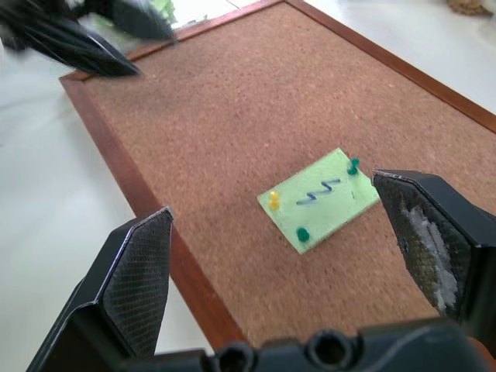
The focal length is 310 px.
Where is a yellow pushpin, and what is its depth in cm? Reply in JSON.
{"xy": [274, 195], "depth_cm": 22.9}
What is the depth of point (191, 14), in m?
0.362
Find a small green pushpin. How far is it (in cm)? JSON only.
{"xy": [302, 232], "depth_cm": 21.3}
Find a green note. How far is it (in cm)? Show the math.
Pixel: (345, 195)
Endpoints: (300, 171), (339, 227)
Size in pixels = √((339 - 300)² + (227 - 171)²) = 68 px
True size ≈ 5.3 cm
Depth = focal length × true size / size in pixels = 310 × 5.3 / 68 = 24.2 cm
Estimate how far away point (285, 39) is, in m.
0.346
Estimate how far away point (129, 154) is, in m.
0.247
